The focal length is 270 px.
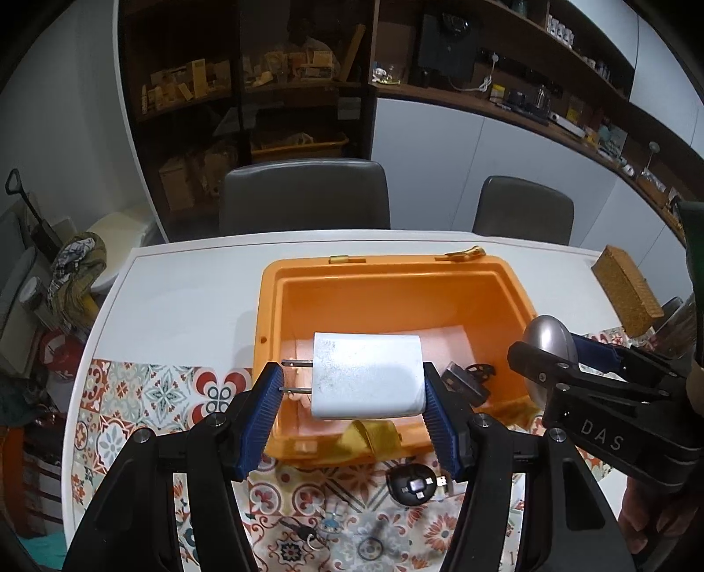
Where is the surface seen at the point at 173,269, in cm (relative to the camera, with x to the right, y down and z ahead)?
(-35.5, -6.1, 46.3)

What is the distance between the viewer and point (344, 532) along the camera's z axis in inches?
8.83

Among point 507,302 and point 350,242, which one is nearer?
point 507,302

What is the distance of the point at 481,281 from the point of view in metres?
0.318

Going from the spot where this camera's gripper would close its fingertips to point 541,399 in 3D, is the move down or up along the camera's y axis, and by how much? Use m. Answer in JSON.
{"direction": "down", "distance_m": 0.026}

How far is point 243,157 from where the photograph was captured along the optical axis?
810 millimetres

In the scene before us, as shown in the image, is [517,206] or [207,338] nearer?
[207,338]

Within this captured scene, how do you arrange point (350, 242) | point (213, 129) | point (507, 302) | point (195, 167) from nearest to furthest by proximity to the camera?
point (507, 302) → point (350, 242) → point (195, 167) → point (213, 129)

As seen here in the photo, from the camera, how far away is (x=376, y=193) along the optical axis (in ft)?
1.849

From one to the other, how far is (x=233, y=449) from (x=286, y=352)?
0.200 metres

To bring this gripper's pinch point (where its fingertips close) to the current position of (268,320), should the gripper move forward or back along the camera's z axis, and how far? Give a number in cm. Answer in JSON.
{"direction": "forward", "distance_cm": 10.2}

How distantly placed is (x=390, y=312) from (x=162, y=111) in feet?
3.265

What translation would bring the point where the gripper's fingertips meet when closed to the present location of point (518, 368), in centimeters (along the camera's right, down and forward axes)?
(10.3, 0.7, 0.6)

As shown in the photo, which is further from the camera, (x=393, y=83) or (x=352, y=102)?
(x=352, y=102)

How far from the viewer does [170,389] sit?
1.034 feet

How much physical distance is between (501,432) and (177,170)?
1.181 m

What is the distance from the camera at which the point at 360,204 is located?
22.54 inches

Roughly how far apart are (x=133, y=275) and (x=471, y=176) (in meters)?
1.102

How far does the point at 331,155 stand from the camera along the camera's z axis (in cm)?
89.5

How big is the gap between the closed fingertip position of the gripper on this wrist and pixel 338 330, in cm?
23.0

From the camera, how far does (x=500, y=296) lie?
0.300m

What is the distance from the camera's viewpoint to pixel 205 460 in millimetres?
58

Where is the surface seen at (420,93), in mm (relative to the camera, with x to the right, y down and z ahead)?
(227, -651, 649)

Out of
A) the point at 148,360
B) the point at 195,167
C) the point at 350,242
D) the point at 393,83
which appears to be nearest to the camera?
the point at 148,360

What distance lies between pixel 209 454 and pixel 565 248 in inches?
35.07

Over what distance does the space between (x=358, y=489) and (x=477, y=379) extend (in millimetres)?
205

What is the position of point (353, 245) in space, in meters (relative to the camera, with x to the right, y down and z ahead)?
(0.009, -0.105, 0.522)
